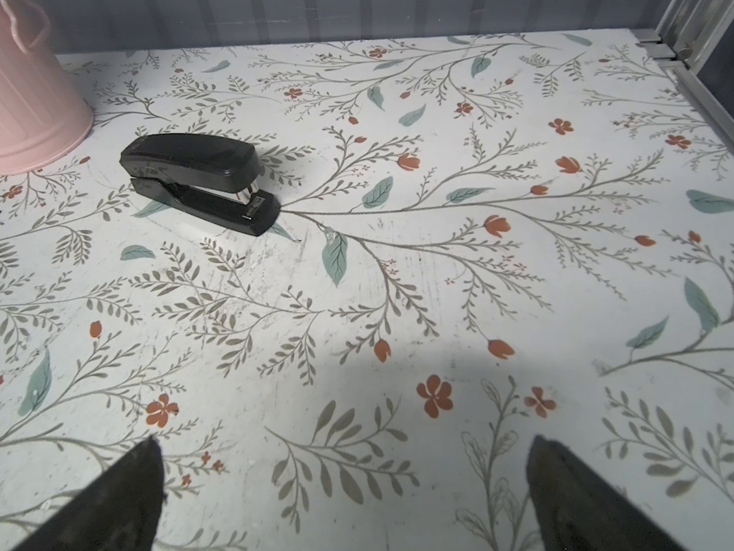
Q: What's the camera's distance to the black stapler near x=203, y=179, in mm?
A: 217
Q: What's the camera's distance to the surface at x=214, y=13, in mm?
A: 374
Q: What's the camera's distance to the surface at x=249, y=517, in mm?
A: 157
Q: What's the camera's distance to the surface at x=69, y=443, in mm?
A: 172
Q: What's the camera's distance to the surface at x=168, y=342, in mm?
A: 198
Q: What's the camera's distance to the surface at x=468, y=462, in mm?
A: 166
